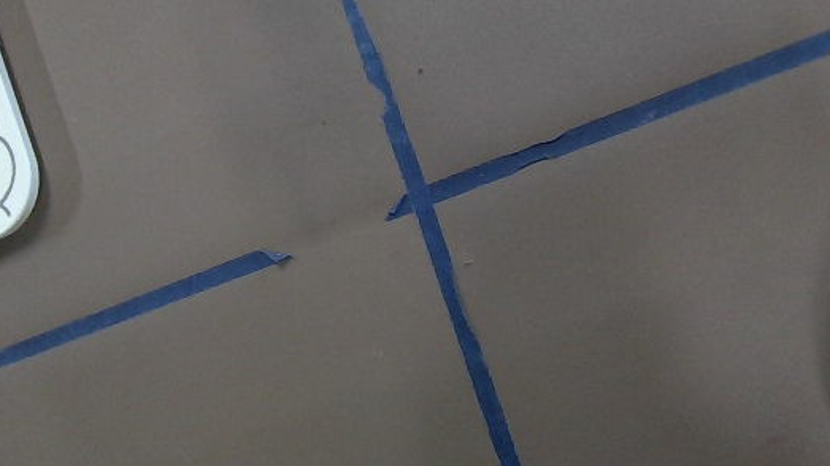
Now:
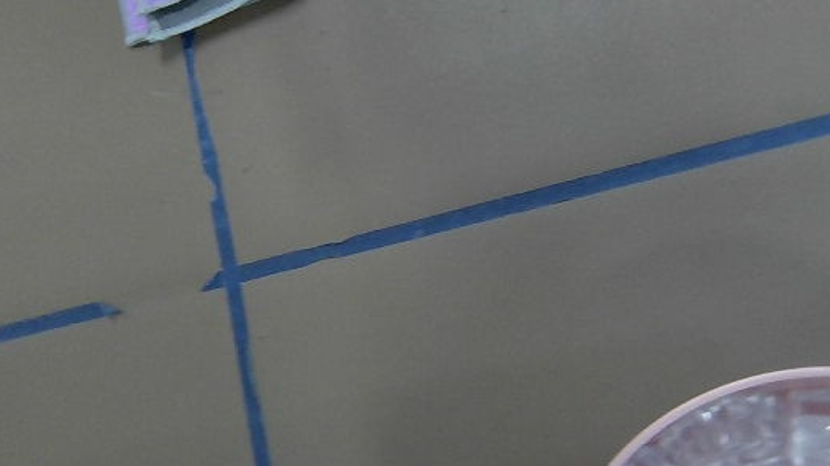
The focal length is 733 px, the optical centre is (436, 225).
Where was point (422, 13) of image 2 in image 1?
out of view
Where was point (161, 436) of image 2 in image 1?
[361, 394]
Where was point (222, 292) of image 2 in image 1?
[412, 218]
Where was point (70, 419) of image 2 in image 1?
[248, 388]
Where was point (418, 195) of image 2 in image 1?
[643, 70]
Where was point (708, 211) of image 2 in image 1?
out of view
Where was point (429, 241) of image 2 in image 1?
[665, 123]
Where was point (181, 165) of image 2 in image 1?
[340, 77]
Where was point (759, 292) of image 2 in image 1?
out of view
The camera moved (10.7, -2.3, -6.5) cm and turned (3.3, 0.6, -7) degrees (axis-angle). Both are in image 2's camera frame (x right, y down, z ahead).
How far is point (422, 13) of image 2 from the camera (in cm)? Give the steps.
In image 1: out of view, so can't triangulate
Estimated depth ≈ 40.7 cm
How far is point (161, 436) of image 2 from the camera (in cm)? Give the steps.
In image 1: (361, 394)
Lens distortion: small
Corrected for the turn = (361, 394) rotated by (-3.3, -0.6, 7) degrees = (329, 428)
Parallax in x = 329 - 161 = 168 px
Pixels from centre = 329 - 436 = -107 px
Depth = (focal length · move right - pixels from centre · move ahead) / parallax = (733 · 10.7 - (-107) · (-6.5)) / 168 = (7843.1 - 695.5) / 168 = 7147.6 / 168 = 42.5 cm
